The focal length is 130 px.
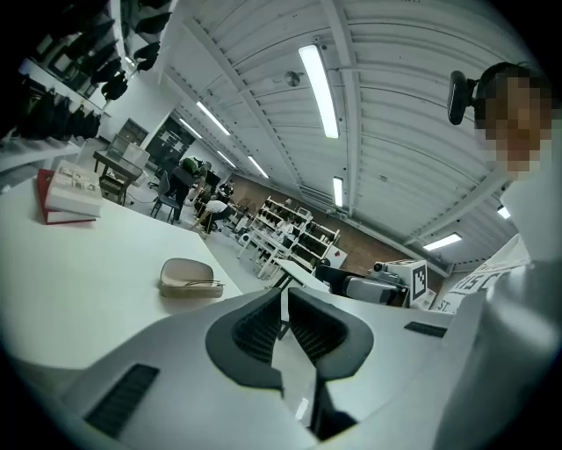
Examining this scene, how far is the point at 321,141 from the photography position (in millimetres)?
2325

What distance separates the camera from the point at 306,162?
3.34 metres

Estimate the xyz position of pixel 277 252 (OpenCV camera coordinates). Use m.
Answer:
(-0.095, 0.619, 2.713)

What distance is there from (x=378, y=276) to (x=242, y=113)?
3.96 m

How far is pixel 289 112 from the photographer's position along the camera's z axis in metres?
2.05

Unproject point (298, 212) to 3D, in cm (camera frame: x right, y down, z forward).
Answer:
(57.0, -37.3, 452.0)

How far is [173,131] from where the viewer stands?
3.42 metres

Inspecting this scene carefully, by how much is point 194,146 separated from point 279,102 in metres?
3.83

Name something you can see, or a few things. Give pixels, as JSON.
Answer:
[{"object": "glasses case", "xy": [186, 279]}]

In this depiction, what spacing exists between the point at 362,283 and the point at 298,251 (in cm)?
406.8

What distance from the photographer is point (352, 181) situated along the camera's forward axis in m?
2.51

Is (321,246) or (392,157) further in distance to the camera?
(321,246)

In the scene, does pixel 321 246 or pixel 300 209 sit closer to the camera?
pixel 321 246

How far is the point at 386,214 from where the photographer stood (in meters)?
3.05

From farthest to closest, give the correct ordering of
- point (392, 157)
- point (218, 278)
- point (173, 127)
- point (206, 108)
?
point (173, 127)
point (206, 108)
point (392, 157)
point (218, 278)

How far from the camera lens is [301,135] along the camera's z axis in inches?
98.54

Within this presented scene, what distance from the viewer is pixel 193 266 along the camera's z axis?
14.02 inches

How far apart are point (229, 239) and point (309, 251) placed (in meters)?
2.42
